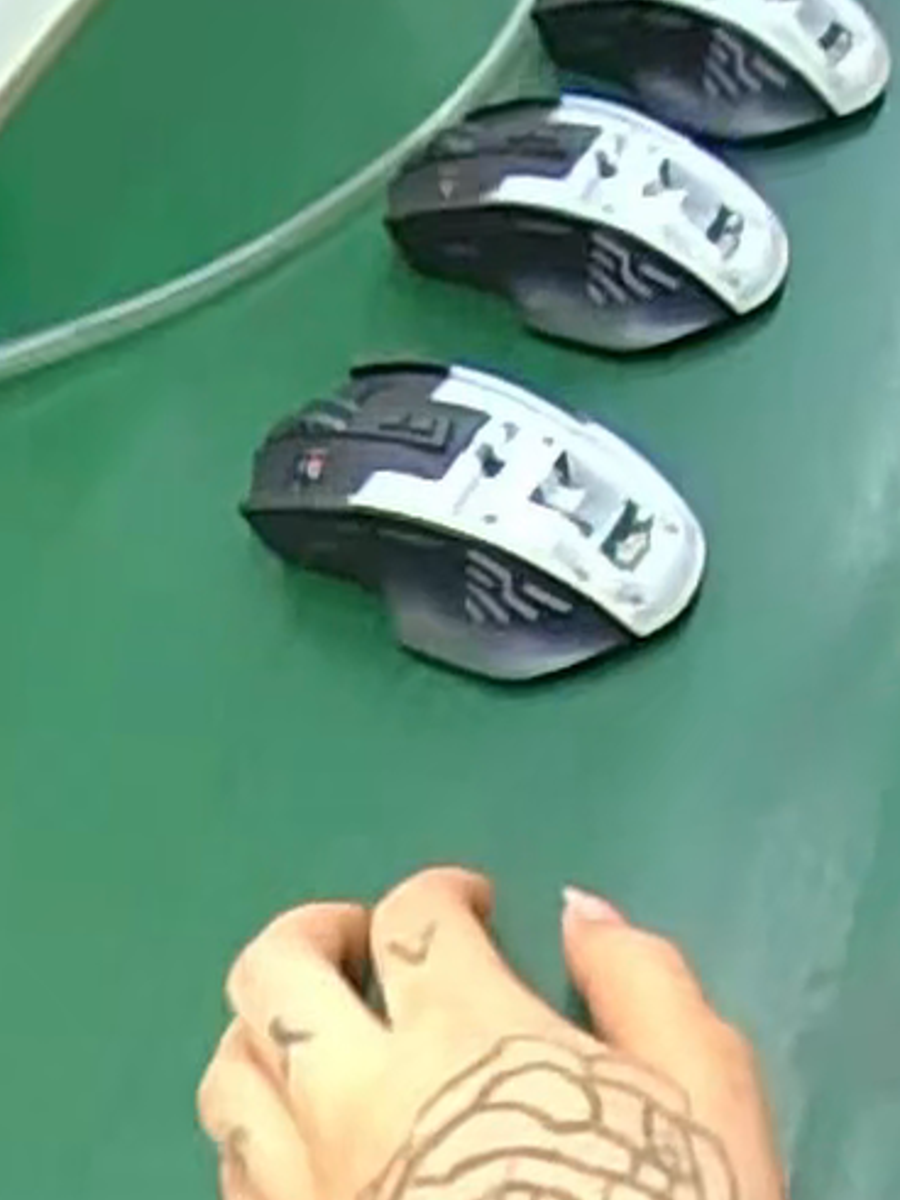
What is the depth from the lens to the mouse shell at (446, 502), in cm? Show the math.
Edges: (318, 398), (652, 639)
Physical span across the line of sight ≈ 10.3 cm
Span in the image = √((652 - 318)² + (639 - 398)²) = 412 px
Focal length ≈ 1790 px
Distance = focal length × physical span / span in the image = 1790 × 10.3 / 412 = 44.8 cm
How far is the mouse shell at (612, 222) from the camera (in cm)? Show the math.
Edges: (435, 138), (762, 308)
Physical span across the line of sight ≈ 10.6 cm
Span in the image = √((762 - 435)² + (308 - 138)²) = 369 px
Distance = focal length × physical span / span in the image = 1790 × 10.6 / 369 = 51.4 cm
